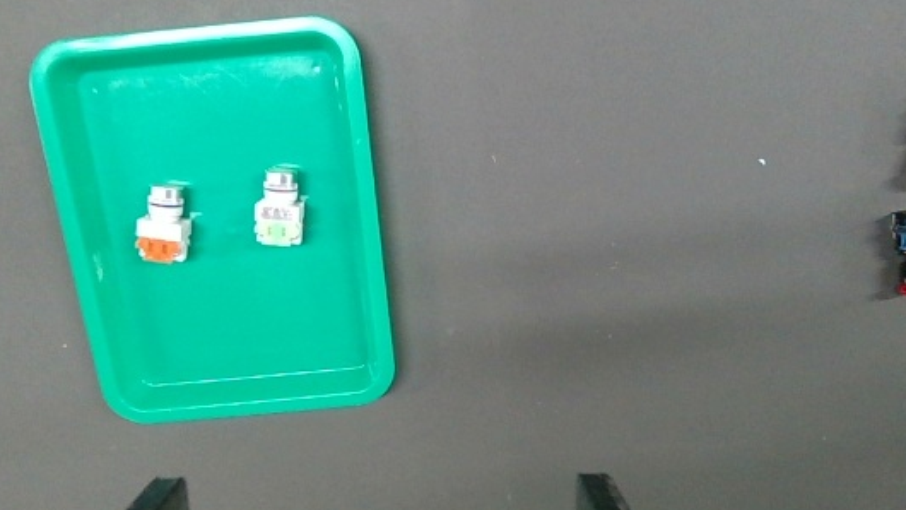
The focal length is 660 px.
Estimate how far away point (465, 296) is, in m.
0.601
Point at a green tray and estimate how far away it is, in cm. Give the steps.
Position in the image: (245, 329)
Opposite edges: (191, 30), (233, 414)
Size in the image = √((233 - 191)² + (414 - 30)²) = 386 px
Actual size ≈ 33.0 cm
Distance from the camera = focal length · actual size / size in the image = 660 · 33.0 / 386 = 56.4 cm
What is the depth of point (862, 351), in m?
0.621
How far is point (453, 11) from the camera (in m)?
0.538
